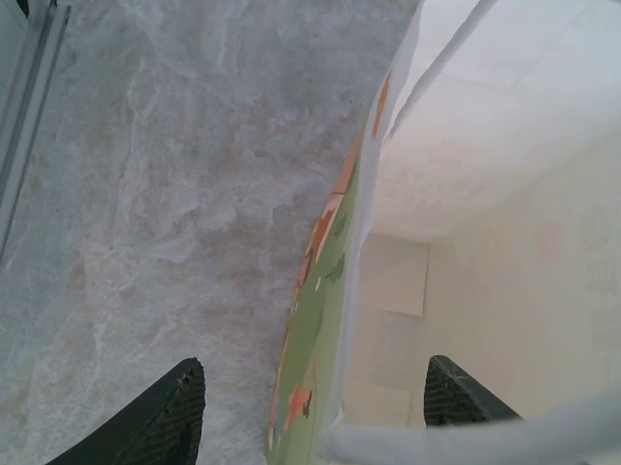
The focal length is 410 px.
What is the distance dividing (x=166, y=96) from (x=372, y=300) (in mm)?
286

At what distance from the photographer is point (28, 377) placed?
0.323 metres

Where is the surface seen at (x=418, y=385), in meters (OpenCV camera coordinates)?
(0.092, 0.132, 0.350)

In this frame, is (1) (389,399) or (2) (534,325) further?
(1) (389,399)

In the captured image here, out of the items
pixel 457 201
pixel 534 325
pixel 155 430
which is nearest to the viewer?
pixel 155 430

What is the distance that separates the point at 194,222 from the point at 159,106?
0.424 ft

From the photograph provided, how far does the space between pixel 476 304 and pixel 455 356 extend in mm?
46

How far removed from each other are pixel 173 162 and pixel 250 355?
0.194 m

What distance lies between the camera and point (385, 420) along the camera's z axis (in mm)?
339

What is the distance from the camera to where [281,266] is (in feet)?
1.218

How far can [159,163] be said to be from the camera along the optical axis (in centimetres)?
39.0

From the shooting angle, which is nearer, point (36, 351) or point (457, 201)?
point (457, 201)

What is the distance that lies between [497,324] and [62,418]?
33.2cm

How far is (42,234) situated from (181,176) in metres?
0.131

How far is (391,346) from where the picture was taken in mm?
359

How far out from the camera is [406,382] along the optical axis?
1.150 feet

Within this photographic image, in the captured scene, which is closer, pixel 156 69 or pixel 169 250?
pixel 169 250

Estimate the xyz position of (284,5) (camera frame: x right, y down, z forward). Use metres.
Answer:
(-0.029, -0.256, 0.465)

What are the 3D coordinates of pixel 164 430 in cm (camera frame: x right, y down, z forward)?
(-2.6, 3.5, 7.1)

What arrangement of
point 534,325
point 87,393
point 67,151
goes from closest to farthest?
point 534,325, point 87,393, point 67,151

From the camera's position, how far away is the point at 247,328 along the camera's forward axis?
1.155 ft

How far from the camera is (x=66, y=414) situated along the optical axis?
0.318 metres

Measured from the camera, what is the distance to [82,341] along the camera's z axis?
335mm
